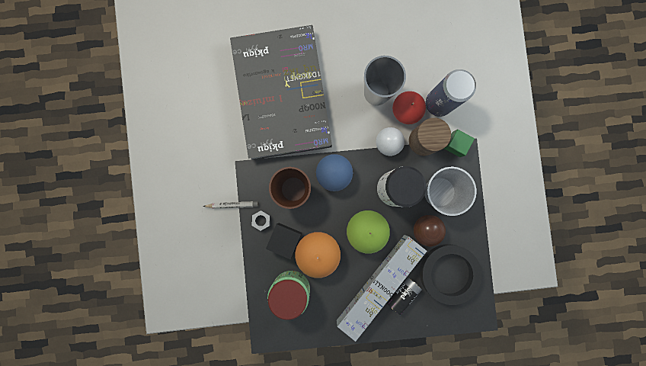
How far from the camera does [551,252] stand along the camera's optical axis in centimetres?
84.3

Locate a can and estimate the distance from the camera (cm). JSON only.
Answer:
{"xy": [401, 187], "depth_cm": 72.5}

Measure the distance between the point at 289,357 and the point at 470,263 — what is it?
99.7 cm

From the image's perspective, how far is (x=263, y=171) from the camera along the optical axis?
2.783 feet

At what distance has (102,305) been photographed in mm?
1612

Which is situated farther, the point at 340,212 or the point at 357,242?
the point at 340,212

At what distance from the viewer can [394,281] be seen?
79.4cm

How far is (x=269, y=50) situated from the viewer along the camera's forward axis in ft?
2.707

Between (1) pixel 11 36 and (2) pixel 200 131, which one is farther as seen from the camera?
(1) pixel 11 36

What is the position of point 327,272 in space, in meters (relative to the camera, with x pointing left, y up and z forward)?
(-0.009, -0.155, 0.781)

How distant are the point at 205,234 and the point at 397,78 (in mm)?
449

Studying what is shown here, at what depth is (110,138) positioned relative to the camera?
1.637m

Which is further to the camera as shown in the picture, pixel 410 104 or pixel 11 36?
pixel 11 36

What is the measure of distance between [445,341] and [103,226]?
1287mm

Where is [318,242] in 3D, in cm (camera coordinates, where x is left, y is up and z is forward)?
(0.9, -10.1, 77.6)

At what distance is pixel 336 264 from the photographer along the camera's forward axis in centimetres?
78.5

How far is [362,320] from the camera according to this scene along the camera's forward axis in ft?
2.597

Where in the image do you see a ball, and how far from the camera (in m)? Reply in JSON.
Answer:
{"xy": [429, 230], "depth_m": 0.788}

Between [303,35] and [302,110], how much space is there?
5.47 inches
